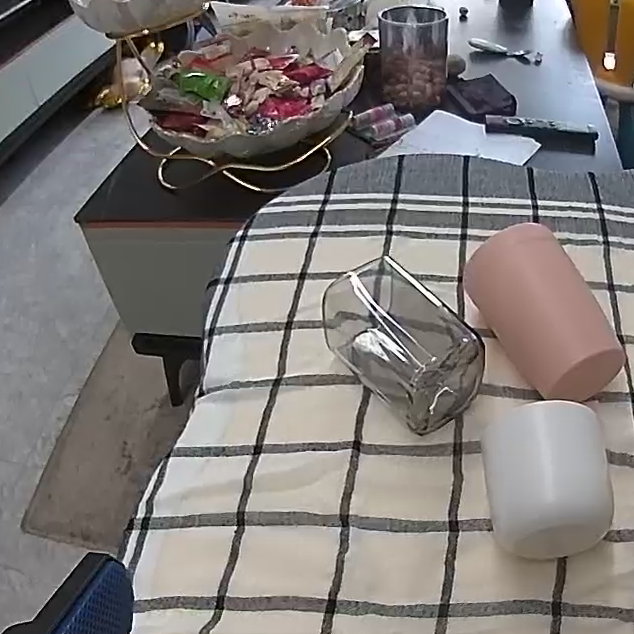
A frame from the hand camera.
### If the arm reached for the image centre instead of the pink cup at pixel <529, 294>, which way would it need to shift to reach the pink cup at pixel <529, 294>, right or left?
right

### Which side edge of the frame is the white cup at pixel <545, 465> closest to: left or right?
right

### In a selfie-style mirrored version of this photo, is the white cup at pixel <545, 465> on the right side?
no

